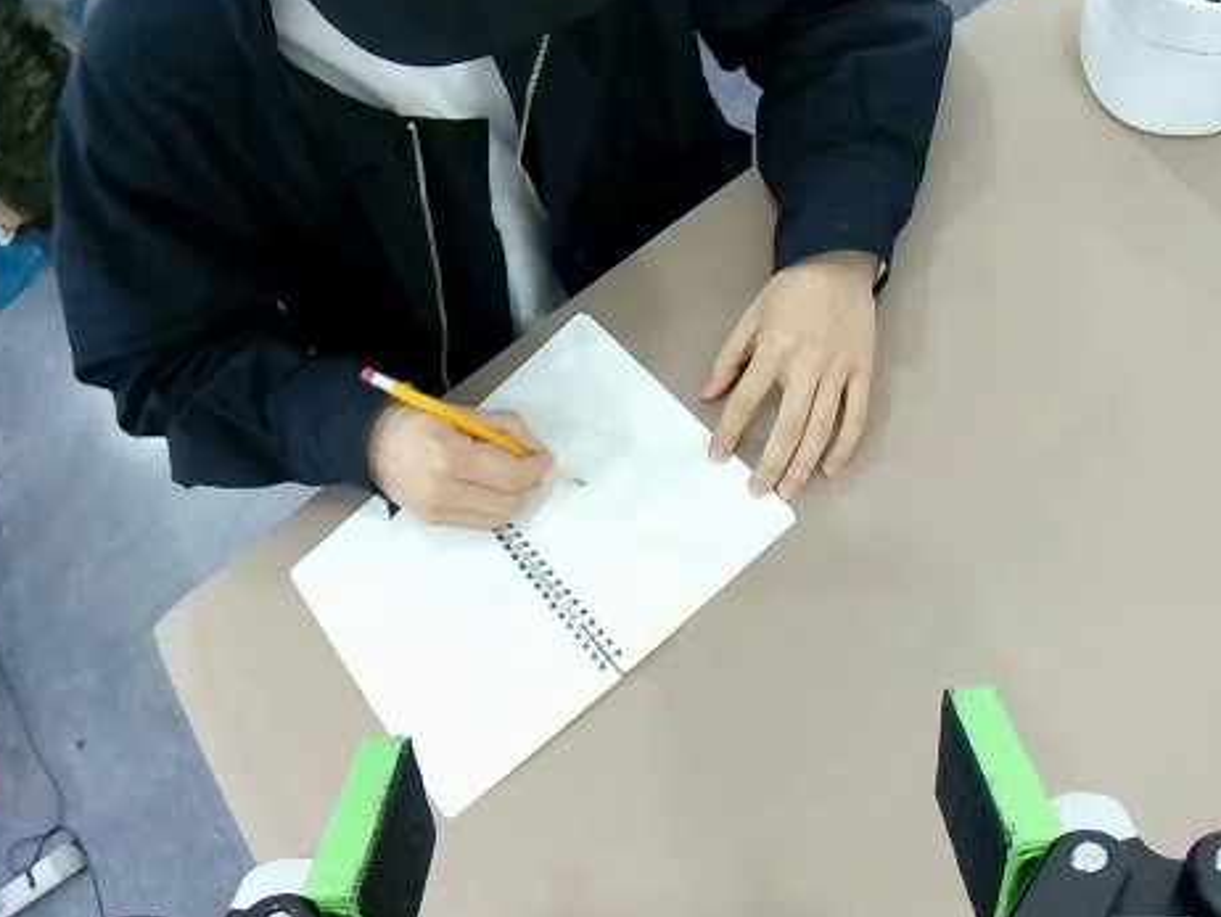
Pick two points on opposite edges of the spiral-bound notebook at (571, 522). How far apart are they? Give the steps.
Physical size: about 27.7 cm
Edges: (369, 702), (691, 416)
Size in the image = sqrt((691 - 369)^2 + (702 - 416)^2) = 431 px
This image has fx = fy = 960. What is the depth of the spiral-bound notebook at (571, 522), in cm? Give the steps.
Distance = focal length * physical size / size in the image = 960 * 27.7 / 431 = 61.7 cm
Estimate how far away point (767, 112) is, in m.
0.625
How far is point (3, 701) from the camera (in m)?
1.696
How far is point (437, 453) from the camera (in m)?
0.544
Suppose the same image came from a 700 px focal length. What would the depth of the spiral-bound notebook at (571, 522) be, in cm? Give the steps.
Distance = focal length * physical size / size in the image = 700 * 27.7 / 431 = 45.0 cm
